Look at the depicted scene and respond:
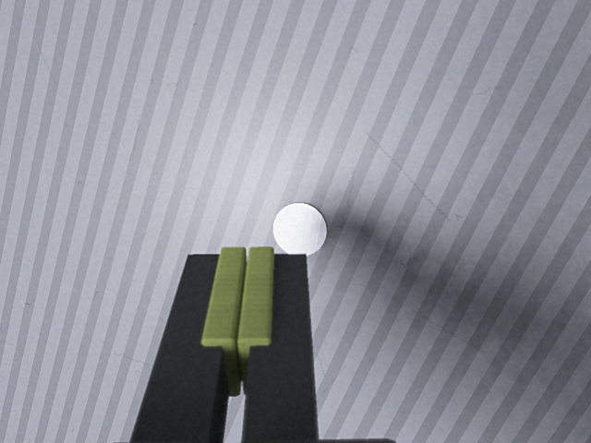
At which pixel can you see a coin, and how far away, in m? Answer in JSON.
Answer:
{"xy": [300, 228], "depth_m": 0.158}

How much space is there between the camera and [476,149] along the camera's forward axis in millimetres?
142

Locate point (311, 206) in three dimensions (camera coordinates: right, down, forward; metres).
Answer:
(0.006, -0.006, 0.156)

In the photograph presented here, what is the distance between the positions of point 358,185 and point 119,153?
9.8 centimetres

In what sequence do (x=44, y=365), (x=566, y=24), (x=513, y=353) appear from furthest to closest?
1. (x=44, y=365)
2. (x=513, y=353)
3. (x=566, y=24)

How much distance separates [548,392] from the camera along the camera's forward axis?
0.153 meters

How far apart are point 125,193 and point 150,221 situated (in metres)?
0.016

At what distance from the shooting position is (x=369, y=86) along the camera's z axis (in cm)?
14.5

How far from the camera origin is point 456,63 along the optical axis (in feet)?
0.451

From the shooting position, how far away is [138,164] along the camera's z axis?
169 mm

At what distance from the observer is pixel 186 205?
168mm

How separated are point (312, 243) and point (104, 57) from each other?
0.360ft

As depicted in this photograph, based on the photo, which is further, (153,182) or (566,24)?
(153,182)

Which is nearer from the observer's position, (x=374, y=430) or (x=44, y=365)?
(x=374, y=430)

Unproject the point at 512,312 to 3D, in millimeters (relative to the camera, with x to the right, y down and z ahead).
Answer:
(79, 33, 150)

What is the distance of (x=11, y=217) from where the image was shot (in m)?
0.187

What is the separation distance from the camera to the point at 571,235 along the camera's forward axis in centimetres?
14.1

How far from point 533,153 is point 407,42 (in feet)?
0.185
